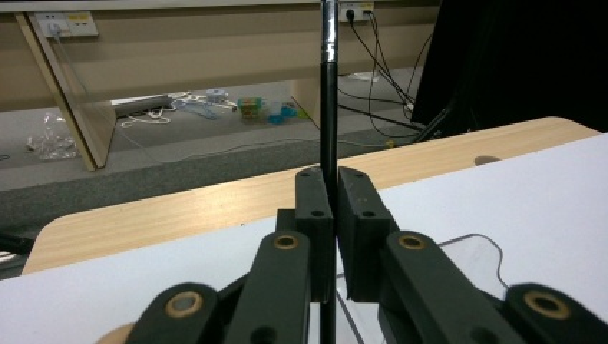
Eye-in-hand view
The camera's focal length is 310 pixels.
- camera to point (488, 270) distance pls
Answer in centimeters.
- That's 26.6 cm.
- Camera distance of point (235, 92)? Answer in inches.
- 90.2 in.
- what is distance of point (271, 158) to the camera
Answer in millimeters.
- 1599 mm, roughly.
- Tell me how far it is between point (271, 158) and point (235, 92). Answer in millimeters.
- The distance is about 927 mm.
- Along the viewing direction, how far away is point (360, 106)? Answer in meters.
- It's roughly 2.048 m from the lens.
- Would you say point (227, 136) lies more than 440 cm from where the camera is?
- no
